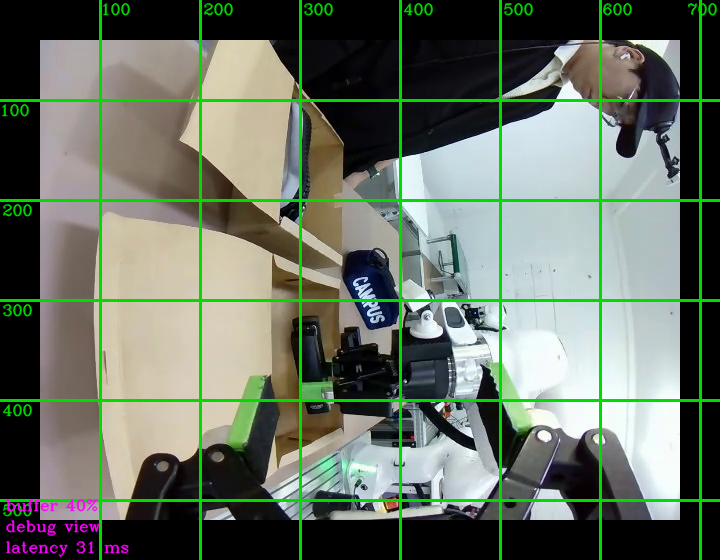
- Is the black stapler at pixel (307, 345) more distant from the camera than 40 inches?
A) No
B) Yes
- A) No
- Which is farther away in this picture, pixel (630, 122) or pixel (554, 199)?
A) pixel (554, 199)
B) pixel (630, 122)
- A) pixel (554, 199)
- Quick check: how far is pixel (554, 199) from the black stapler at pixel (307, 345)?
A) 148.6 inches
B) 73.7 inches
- A) 148.6 inches
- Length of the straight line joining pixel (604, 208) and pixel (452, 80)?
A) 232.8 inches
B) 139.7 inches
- B) 139.7 inches
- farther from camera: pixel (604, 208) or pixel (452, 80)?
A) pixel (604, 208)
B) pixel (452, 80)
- A) pixel (604, 208)
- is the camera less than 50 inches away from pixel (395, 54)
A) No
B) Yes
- B) Yes
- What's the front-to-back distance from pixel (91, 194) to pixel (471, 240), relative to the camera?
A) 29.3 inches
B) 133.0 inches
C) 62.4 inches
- B) 133.0 inches
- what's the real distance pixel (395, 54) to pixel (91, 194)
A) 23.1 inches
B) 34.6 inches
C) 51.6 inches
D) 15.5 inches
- A) 23.1 inches
